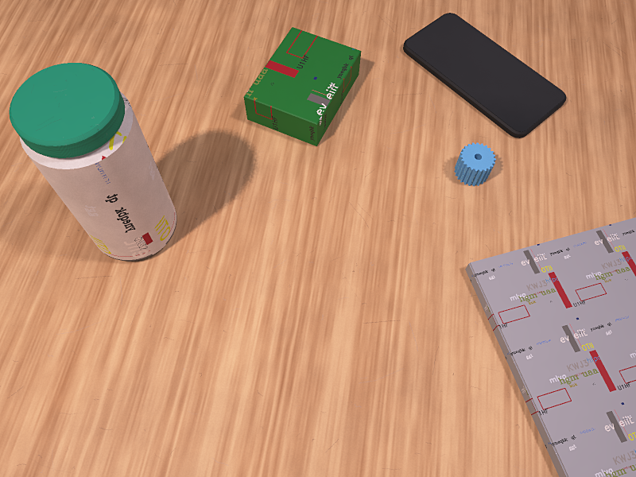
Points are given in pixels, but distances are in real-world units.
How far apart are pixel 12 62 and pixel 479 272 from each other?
461 millimetres

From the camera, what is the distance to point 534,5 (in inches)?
22.23

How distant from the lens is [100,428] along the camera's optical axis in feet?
1.225

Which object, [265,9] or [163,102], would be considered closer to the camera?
[163,102]

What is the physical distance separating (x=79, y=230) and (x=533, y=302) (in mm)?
350

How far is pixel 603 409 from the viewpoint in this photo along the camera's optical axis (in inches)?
14.59

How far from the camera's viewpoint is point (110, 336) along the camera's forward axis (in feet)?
1.320

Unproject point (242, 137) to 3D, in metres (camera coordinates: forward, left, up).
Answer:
(0.485, 0.066, 0.087)

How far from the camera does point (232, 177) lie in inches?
18.35

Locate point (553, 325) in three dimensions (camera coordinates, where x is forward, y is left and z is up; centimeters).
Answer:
(39.7, -16.7, -6.2)

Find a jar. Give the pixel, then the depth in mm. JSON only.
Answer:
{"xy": [95, 158], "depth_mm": 317}

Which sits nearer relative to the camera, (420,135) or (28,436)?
(28,436)

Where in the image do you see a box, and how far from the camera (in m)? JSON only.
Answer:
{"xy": [303, 86], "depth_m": 0.472}

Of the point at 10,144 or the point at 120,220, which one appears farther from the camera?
the point at 10,144

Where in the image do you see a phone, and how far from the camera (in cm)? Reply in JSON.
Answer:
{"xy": [485, 75], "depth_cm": 51.0}

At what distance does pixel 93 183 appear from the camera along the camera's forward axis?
1.085 feet

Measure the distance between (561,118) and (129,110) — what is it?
14.55 inches

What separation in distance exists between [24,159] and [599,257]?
47.1 cm

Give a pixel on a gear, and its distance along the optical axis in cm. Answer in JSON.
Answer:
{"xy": [475, 164], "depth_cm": 44.8}

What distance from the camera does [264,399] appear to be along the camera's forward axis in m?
0.383

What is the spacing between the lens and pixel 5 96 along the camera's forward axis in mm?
504
